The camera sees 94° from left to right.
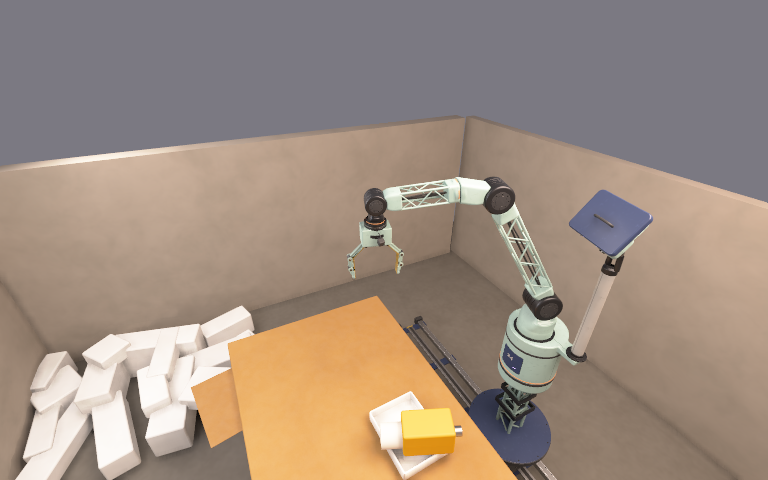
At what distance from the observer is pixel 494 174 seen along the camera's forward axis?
3.484 m

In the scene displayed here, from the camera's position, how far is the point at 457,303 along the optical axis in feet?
11.806

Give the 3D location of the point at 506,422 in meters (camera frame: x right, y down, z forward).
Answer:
(0.764, 1.138, 2.242)

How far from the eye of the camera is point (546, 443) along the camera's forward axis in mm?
2130

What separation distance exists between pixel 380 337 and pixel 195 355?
5.193 feet

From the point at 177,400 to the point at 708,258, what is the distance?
3416 mm

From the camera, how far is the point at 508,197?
1353 mm

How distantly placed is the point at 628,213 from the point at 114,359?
3259mm

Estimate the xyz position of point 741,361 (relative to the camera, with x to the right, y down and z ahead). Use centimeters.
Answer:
(204.2, 69.4, 205.2)

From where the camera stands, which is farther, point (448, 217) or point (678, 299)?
point (448, 217)

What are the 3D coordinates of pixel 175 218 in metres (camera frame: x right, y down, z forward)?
(-1.616, -0.167, 2.785)

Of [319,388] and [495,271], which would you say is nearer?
[319,388]

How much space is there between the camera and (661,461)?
2296 millimetres

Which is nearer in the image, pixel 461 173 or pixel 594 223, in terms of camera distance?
pixel 594 223

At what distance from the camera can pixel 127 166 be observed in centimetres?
248.7

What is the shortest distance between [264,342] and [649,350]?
2.604 m

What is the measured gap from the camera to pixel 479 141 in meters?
3.566

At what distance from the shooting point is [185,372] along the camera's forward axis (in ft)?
8.522

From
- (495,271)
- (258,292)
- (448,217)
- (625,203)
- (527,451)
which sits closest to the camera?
(625,203)

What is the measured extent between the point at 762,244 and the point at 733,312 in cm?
42.6

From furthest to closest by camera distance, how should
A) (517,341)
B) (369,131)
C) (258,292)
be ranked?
(258,292) → (369,131) → (517,341)

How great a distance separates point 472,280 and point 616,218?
2717mm

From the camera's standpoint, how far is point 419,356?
206.9cm
